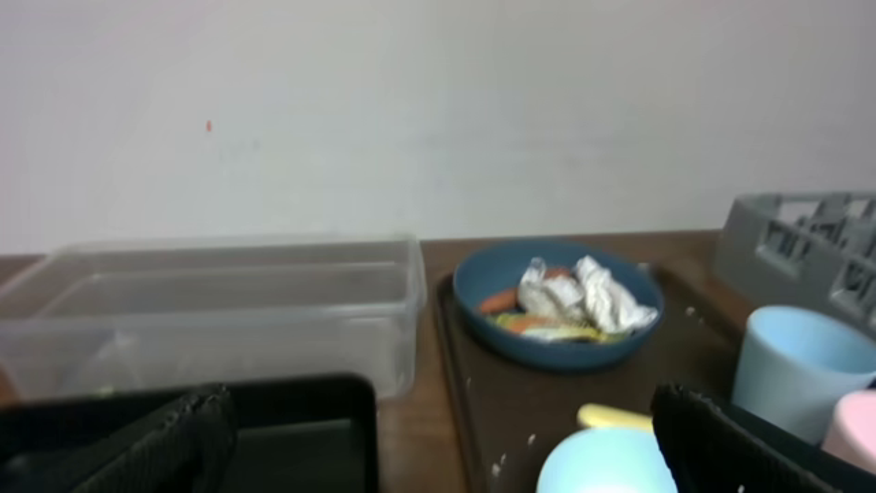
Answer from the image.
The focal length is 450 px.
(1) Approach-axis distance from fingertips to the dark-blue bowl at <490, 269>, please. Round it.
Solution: Roughly 38 centimetres ahead of the tips.
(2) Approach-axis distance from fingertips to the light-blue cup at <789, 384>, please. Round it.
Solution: Roughly 16 centimetres ahead of the tips.
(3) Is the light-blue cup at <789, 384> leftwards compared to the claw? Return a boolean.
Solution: False
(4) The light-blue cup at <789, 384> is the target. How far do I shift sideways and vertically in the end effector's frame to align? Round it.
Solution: It's 24 centimetres to the right and 14 centimetres down in the gripper's frame.
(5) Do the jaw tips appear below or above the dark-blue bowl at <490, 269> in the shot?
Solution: In the shot, the jaw tips are below the dark-blue bowl at <490, 269>.
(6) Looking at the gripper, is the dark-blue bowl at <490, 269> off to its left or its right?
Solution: It's right for the dark-blue bowl at <490, 269>.
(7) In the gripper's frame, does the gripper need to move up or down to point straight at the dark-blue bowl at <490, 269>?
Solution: In the tool frame, pointing straight at the dark-blue bowl at <490, 269> requires the gripper to move down.
